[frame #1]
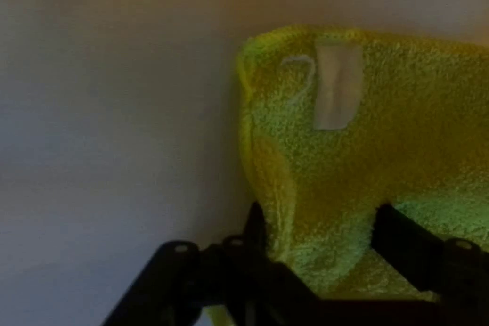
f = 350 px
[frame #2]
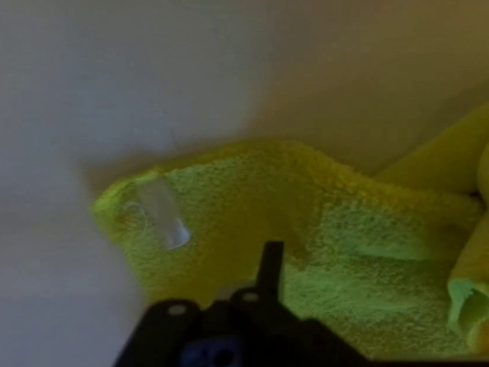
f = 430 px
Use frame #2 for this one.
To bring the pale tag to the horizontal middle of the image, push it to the right.
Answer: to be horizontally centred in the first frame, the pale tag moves left.
